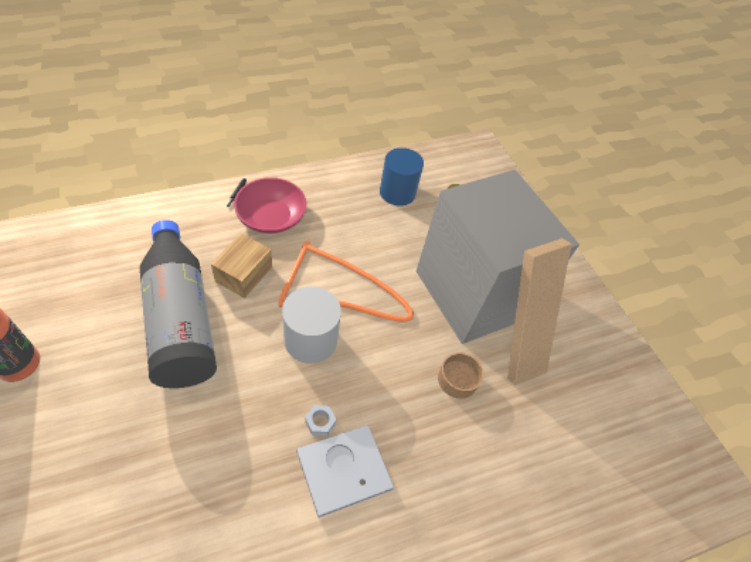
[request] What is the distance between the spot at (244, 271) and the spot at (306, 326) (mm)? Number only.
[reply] 110
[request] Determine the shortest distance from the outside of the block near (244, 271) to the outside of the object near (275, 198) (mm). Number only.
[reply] 21
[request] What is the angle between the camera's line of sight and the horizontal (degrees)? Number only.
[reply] 54
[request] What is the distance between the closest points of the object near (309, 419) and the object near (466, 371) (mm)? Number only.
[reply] 115
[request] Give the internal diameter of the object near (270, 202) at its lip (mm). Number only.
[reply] 83
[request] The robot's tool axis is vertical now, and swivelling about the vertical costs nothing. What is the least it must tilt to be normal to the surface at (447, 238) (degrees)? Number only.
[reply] 90
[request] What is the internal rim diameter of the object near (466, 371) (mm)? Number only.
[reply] 39
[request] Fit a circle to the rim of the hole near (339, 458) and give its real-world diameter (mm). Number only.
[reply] 26
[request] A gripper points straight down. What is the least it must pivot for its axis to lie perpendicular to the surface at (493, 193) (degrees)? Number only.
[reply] 0
